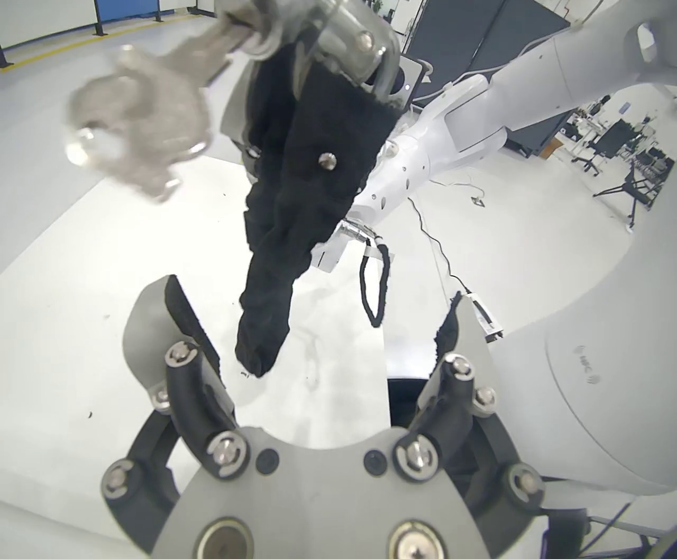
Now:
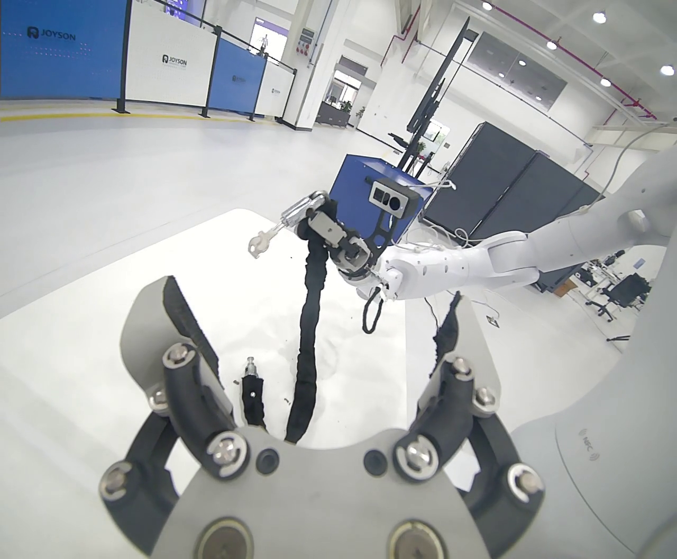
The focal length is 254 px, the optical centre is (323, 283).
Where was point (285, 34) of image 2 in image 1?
out of view
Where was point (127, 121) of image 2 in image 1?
[13, 74]
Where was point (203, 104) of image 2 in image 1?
[94, 19]
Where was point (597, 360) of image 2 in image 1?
[584, 219]
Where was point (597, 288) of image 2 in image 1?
[583, 142]
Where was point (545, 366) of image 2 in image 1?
[532, 236]
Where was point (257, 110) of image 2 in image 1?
[162, 6]
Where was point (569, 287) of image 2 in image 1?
[554, 146]
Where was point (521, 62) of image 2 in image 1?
out of view
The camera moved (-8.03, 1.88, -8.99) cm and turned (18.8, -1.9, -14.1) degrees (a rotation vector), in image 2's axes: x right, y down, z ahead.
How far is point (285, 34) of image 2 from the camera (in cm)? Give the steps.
Same point in image 1: out of view, so can't triangulate
Depth ≈ 484.9 cm
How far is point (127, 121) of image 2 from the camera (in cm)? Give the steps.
Same point in image 1: (13, 74)
Lens distortion: too large to triangulate
Depth ≈ 250.8 cm
